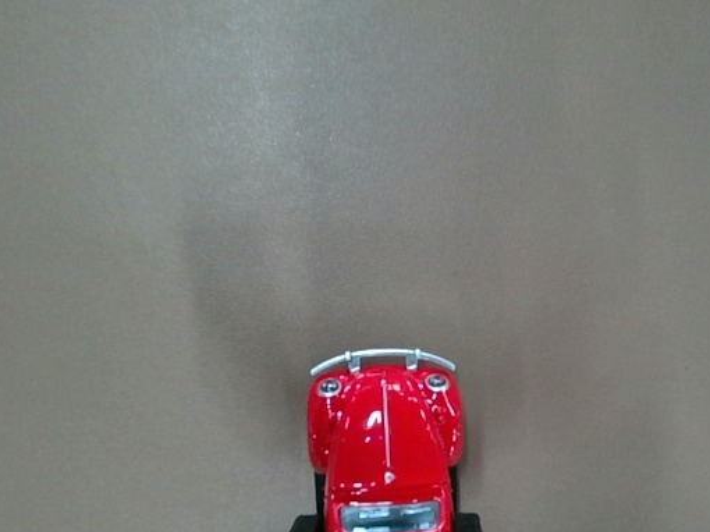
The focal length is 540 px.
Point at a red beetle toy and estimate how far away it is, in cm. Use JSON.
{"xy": [386, 522], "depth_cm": 13.7}
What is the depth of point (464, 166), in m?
0.165
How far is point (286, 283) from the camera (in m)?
0.164
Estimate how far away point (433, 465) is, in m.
0.142
